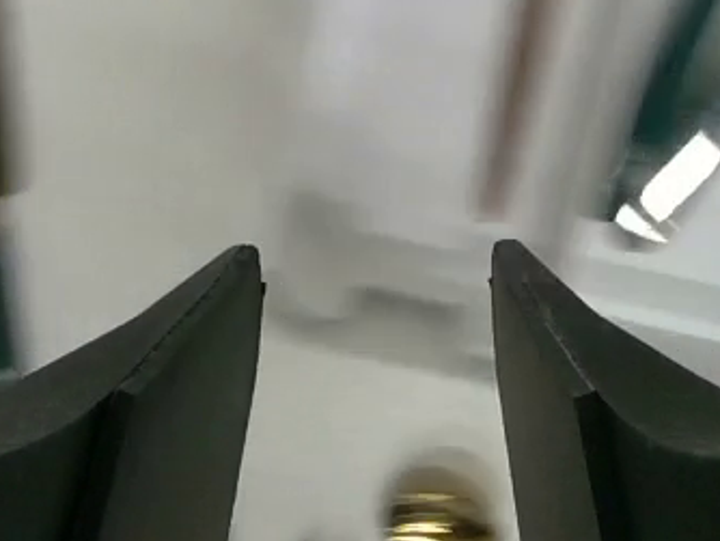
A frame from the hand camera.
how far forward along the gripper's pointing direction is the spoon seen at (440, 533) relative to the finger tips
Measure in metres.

~0.006 m

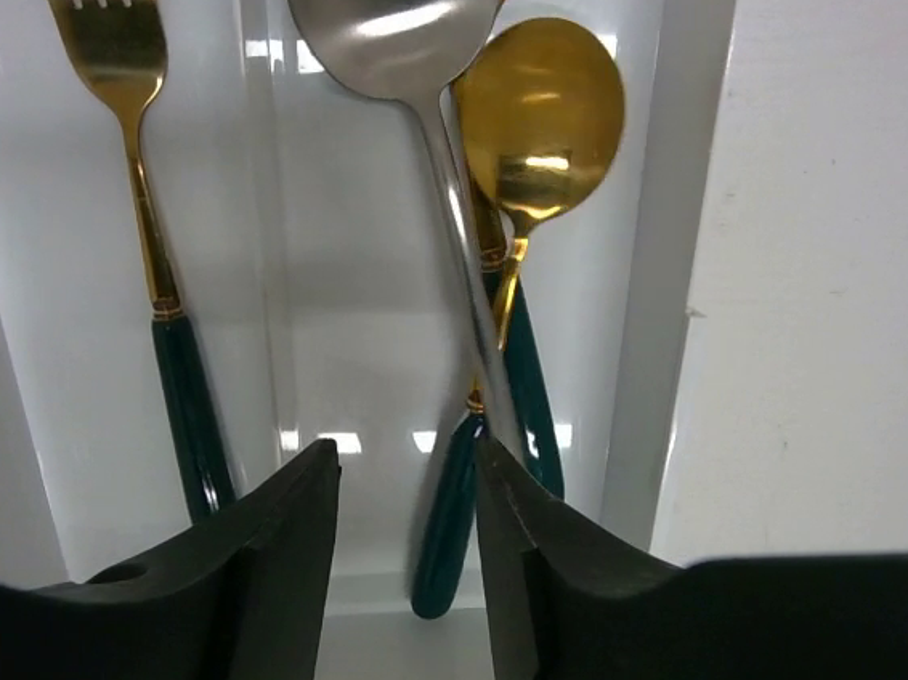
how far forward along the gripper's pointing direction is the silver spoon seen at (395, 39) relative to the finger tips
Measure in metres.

~0.069 m

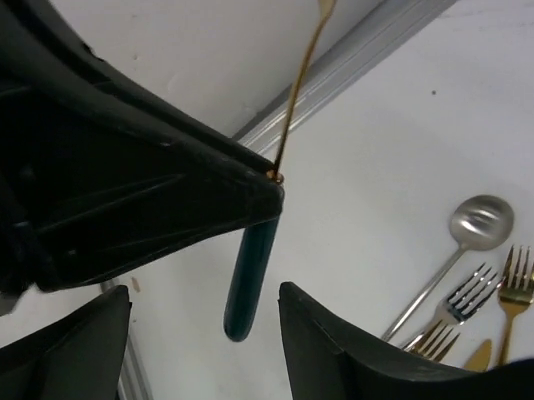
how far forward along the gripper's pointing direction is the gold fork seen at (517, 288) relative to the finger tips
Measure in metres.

~0.100 m

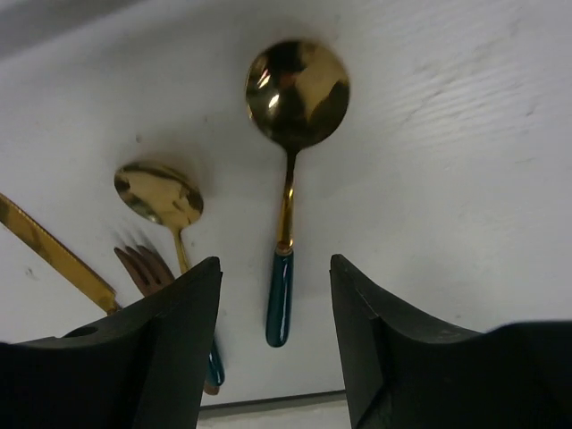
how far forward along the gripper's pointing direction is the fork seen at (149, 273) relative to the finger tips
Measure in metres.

~0.025 m

